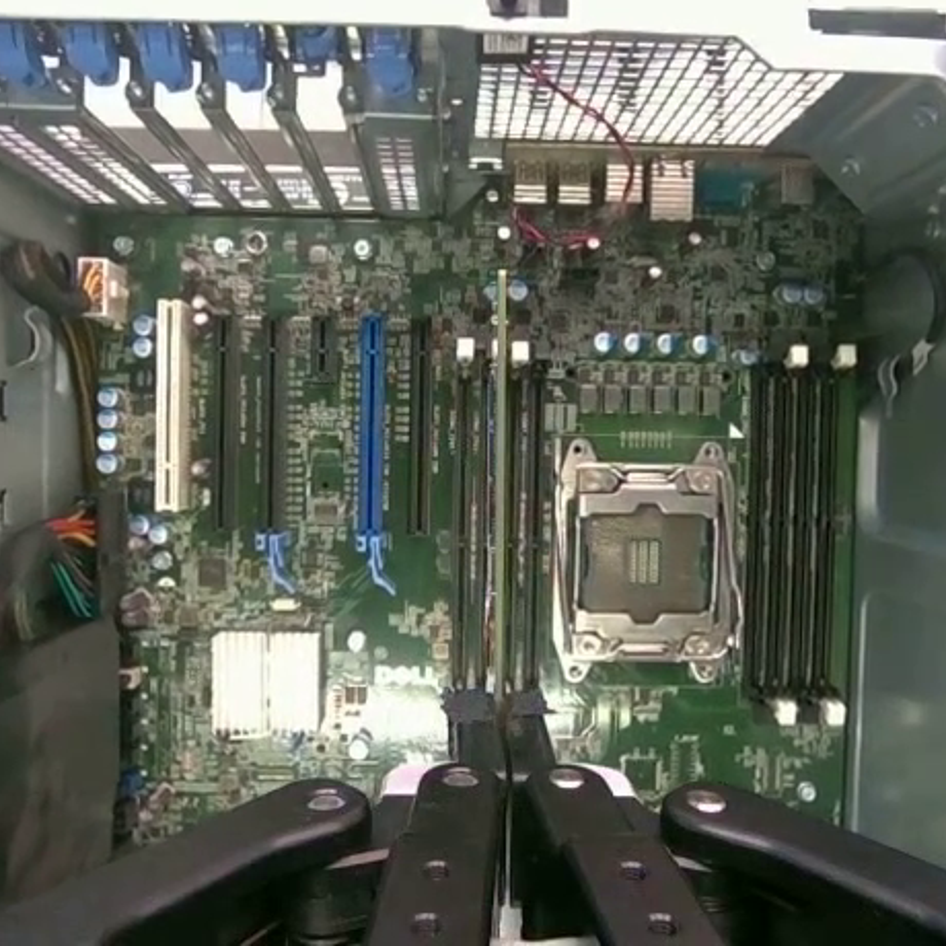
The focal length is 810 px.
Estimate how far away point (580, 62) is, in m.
0.24
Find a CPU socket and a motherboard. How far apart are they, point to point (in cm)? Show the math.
CPU socket: at (644, 580), depth ≈ 34.5 cm
Motherboard: at (315, 451), depth ≈ 34.4 cm
Difference across the image ≈ 15.0 cm
Depth difference = 34.5 − 34.4 = 0.1 cm
Total distance = √(difference across the image² + depth difference²) = √(15.0² + 0.1²) = 15.0 cm
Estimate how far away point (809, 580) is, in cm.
34.7
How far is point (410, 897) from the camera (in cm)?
7.8
